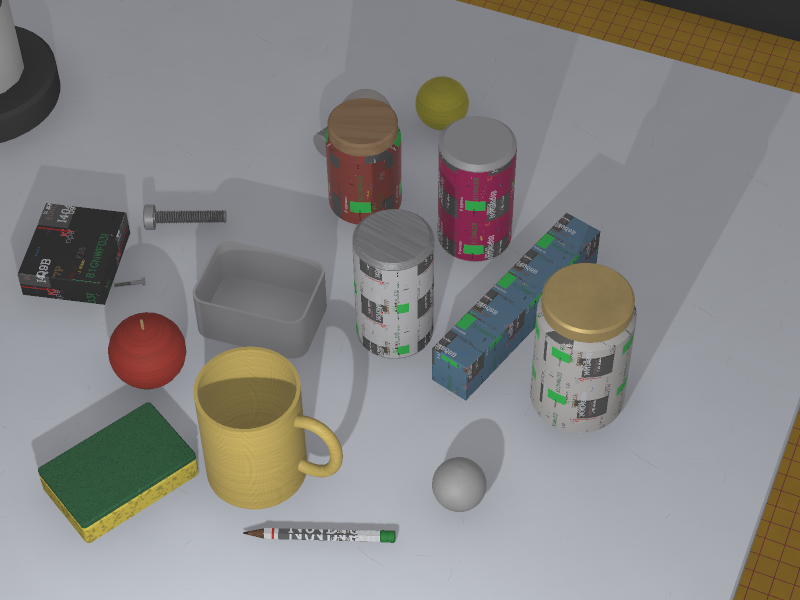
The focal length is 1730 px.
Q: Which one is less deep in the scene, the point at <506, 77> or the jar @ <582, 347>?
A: the jar @ <582, 347>
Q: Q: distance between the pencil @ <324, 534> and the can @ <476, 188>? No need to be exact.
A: 32 centimeters
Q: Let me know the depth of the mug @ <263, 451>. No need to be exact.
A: 131 centimeters
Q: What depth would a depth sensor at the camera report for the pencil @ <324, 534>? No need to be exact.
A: 134 centimeters
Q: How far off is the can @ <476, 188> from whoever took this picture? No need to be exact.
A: 145 centimeters
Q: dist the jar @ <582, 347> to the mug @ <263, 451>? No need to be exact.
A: 26 centimeters
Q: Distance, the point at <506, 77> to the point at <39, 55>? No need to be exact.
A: 45 centimeters
